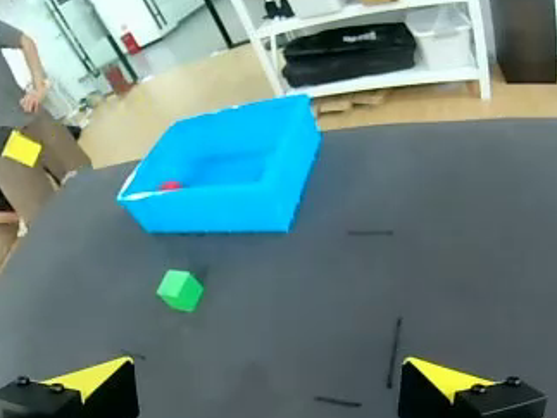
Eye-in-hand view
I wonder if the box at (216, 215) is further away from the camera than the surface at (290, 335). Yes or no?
yes

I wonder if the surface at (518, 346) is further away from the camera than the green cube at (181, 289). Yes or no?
no

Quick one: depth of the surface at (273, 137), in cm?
49.3 cm

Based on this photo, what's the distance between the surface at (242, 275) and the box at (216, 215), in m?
0.074 m

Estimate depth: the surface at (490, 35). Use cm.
165.5 cm

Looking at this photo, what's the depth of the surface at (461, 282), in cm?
27.0 cm

